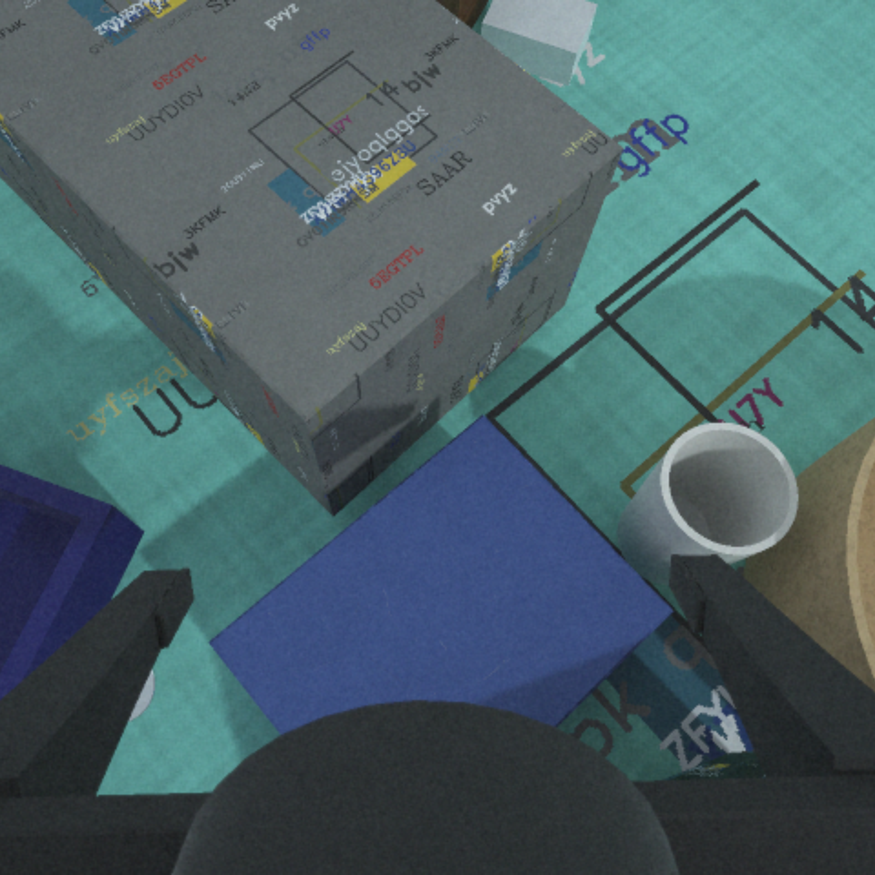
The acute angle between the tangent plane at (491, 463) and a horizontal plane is 0 deg.
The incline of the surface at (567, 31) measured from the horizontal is 0 deg.
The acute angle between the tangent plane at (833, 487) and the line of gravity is 0 deg.
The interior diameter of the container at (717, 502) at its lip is 3.2 cm.
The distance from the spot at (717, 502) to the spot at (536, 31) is 19.6 cm.
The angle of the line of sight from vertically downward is 21 deg.
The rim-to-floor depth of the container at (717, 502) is 5.3 cm.
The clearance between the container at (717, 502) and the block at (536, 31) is 17.1 cm.
